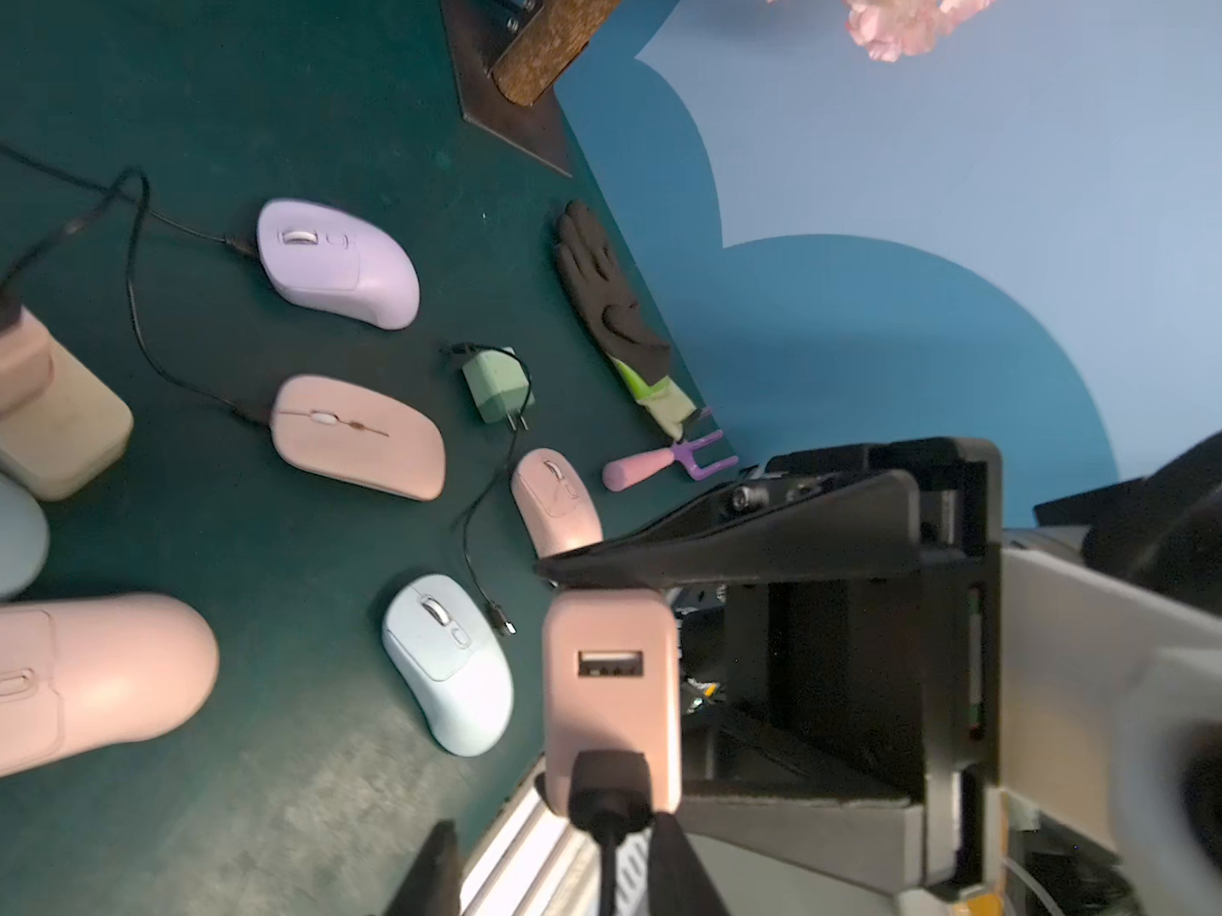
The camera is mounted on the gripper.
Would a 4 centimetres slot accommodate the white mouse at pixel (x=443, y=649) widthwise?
No.
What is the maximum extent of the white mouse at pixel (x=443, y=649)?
10.3 centimetres.
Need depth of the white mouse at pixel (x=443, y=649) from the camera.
33.0 centimetres.
